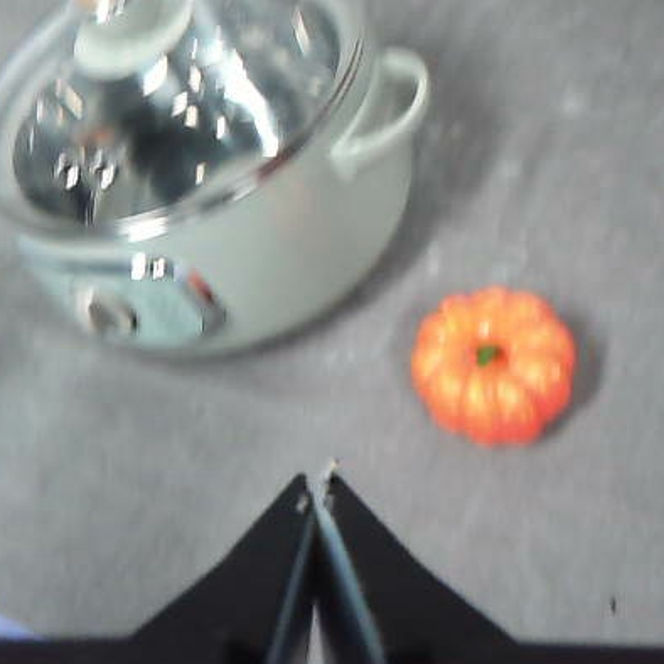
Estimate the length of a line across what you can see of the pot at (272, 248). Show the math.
Actual size ≈ 23.5 cm
Opposite edges: (46, 293), (360, 2)
Size in pixels = √((360 - 46)² + (293 - 2)²) = 428 px
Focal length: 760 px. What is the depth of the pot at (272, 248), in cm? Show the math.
Depth = focal length · actual size / size in pixels = 760 · 23.5 / 428 = 41.7 cm
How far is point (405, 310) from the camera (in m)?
0.46
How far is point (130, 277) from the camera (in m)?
0.39
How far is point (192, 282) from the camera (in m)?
0.39
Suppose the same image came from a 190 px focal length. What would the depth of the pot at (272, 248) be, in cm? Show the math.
Depth = focal length · actual size / size in pixels = 190 · 23.5 / 428 = 10.4 cm
